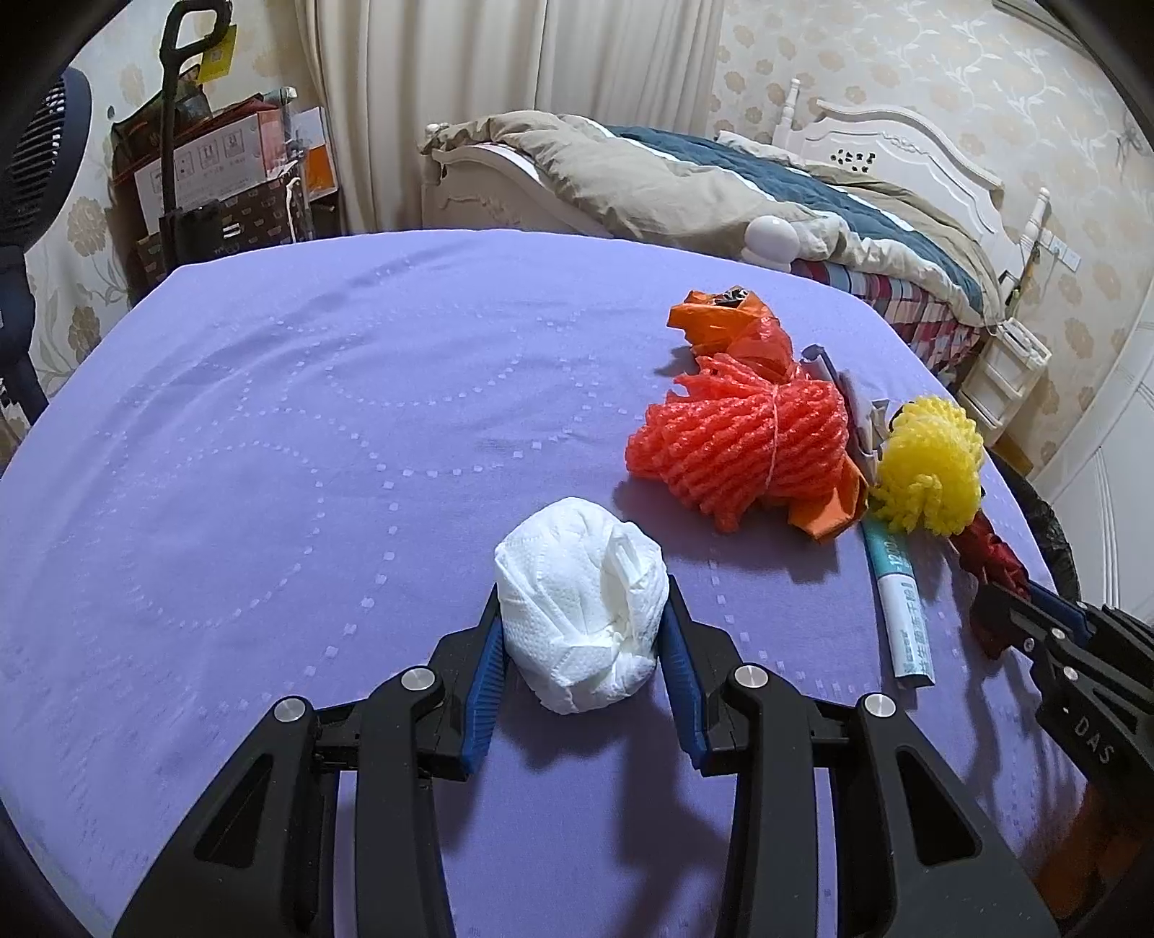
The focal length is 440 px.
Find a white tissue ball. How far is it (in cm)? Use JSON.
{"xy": [583, 584], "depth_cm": 10.1}
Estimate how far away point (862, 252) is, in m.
0.509
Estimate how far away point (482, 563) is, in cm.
13.9
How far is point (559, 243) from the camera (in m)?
0.339
